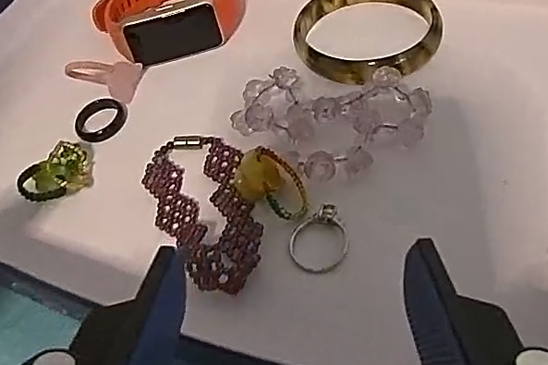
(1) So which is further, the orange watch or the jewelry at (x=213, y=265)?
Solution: the orange watch
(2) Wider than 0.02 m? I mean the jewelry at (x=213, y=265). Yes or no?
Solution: yes
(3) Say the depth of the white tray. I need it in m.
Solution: roughly 0.175 m
